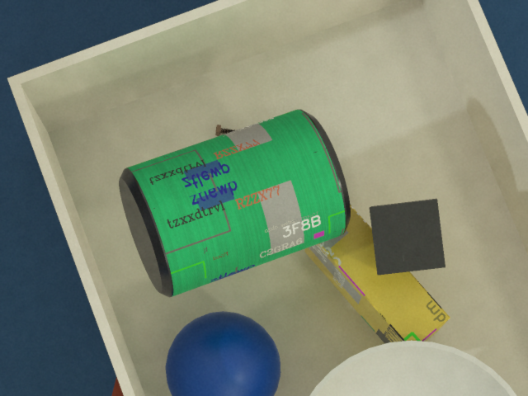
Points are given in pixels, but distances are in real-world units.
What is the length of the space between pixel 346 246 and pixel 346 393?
84mm

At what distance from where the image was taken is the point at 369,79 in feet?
3.364

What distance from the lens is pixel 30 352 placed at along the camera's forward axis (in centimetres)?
99.6

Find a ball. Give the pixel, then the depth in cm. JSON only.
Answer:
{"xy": [223, 358], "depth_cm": 91.8}

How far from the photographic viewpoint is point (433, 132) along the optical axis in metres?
1.019

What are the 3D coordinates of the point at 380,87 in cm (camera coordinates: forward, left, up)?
(102.4, -7.3, 6.9)

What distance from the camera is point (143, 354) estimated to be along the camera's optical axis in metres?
0.992

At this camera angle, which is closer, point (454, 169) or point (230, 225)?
point (230, 225)

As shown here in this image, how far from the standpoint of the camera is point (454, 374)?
3.020ft

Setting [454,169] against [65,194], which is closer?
[65,194]

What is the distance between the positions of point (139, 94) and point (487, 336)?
26.1 centimetres

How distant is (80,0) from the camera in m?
1.039

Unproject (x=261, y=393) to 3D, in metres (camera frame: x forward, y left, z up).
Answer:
(0.929, 0.001, -0.111)

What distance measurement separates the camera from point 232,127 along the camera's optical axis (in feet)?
3.344

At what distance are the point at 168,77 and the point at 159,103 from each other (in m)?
0.025

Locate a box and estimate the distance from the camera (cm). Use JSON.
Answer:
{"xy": [374, 294], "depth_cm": 92.5}

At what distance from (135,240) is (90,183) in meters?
0.114

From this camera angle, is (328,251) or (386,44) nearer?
(328,251)

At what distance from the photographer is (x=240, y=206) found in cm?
86.0
